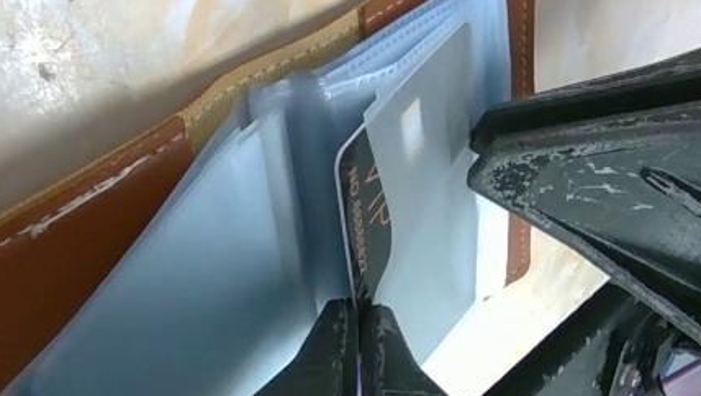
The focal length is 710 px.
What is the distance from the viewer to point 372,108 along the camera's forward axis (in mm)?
130

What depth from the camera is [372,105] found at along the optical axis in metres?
0.131

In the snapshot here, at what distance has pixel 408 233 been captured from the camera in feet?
0.505

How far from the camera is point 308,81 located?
0.402 ft

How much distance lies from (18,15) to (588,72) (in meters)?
0.175

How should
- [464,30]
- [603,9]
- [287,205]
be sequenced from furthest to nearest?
[603,9] > [464,30] > [287,205]

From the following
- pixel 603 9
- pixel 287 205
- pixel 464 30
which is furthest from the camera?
pixel 603 9

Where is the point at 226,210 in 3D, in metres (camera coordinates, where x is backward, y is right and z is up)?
(-0.117, -0.020, -0.002)

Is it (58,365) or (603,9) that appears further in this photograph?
(603,9)

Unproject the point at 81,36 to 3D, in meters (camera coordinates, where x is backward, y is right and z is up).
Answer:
(-0.097, -0.037, 0.022)

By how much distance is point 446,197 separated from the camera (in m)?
0.164

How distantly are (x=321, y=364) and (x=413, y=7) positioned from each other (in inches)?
2.93

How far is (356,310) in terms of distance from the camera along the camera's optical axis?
0.137m

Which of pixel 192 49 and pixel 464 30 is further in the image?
pixel 464 30

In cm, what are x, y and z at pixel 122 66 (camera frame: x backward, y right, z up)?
(-10.3, -3.3, 1.9)

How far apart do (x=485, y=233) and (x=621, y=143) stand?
0.056m

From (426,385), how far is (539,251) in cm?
16.1

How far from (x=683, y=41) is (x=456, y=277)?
154 mm

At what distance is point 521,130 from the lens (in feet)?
0.520

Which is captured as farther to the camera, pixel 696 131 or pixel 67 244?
pixel 696 131

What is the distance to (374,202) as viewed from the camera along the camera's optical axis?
5.41 inches

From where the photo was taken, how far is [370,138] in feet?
0.430
